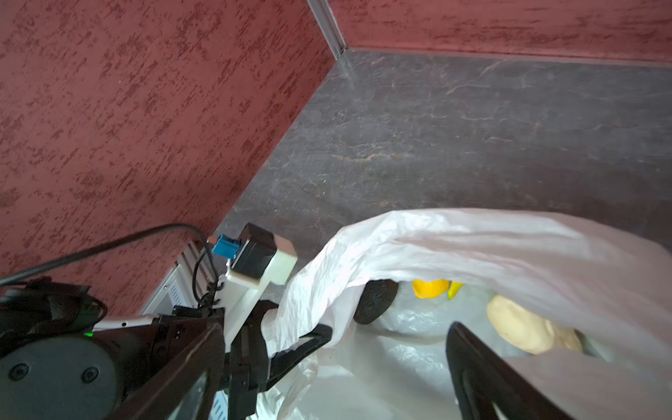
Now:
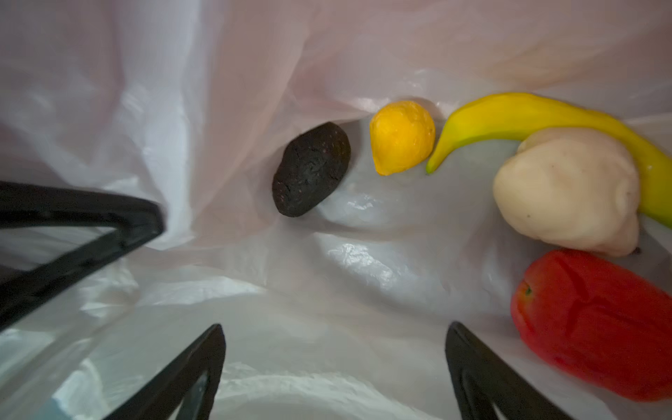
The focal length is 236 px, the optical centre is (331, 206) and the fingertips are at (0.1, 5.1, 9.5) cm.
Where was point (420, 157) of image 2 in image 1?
[443, 290]
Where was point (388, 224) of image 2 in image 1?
[428, 333]
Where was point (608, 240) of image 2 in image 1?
[551, 351]
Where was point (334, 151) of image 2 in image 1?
[389, 285]
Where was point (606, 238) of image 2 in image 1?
[547, 349]
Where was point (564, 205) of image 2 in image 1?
[521, 330]
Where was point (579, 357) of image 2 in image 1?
out of view
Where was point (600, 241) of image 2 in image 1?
[545, 350]
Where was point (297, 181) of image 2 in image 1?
[368, 303]
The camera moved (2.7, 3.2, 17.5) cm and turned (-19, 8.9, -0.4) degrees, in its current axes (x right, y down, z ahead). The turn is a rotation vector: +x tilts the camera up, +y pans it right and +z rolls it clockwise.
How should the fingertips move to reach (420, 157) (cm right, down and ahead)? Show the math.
In image 1: (443, 290)
Lens distortion: small, but non-square pixels can throw off triangulation
Depth ≈ 19.0 cm
Right of the camera ≈ 7.2 cm
Down from the camera ≈ -3.7 cm
Offset = (right, down, depth) − fingertips = (7.2, -3.7, 19.0) − (0.1, 5.1, 9.5) = (7.1, -8.8, 9.5) cm
Between the fingers? no
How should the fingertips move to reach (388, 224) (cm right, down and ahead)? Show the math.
In image 1: (428, 333)
Lens distortion: small, but non-square pixels can throw off triangulation
Depth ≈ 22.2 cm
Right of the camera = (x − centre x) × depth ÷ focal length = (388 − 331) × 22.2 ÷ 236 = 5.4 cm
Down from the camera = (y − centre y) × depth ÷ focal length = (224 − 206) × 22.2 ÷ 236 = 1.7 cm
Offset = (right, down, depth) − fingertips = (5.4, 1.7, 22.2) − (0.1, 5.1, 9.5) = (5.3, -3.4, 12.7) cm
Between the fingers? no
